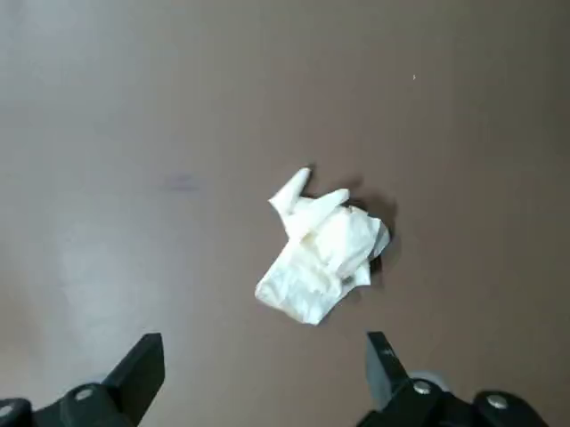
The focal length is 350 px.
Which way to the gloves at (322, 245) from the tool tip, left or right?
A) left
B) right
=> B
